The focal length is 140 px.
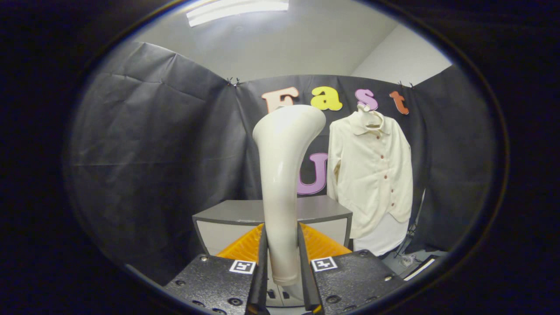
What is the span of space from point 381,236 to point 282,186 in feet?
2.090

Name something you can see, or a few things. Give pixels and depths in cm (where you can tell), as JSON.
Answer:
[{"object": "grey cabinet", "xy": [321, 209], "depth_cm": 43.4}, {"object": "garment steamer", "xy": [284, 175]}, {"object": "shirt", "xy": [372, 175], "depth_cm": 50.6}]

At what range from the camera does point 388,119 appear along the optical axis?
1.863ft

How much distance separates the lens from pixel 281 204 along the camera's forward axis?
12.6 cm

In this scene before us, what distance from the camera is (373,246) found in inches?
16.96

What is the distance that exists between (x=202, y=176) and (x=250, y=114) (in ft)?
1.906

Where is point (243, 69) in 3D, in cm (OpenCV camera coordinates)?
(-48.6, -131.8, 135.3)

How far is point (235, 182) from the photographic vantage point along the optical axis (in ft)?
2.463

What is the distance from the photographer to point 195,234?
19.75 inches

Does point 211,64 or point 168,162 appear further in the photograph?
point 211,64

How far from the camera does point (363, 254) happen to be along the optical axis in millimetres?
63

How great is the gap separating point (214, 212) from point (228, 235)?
0.114 meters

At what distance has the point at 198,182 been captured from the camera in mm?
584

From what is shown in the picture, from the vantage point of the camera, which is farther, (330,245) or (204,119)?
(204,119)

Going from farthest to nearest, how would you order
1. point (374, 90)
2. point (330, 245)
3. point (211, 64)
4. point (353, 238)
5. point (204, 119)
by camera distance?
point (211, 64) > point (374, 90) > point (204, 119) > point (353, 238) > point (330, 245)

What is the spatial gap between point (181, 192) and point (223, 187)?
23.2 centimetres

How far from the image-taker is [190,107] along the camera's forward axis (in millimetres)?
532

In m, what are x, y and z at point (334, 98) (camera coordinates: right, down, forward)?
(0.375, -0.548, 0.906)
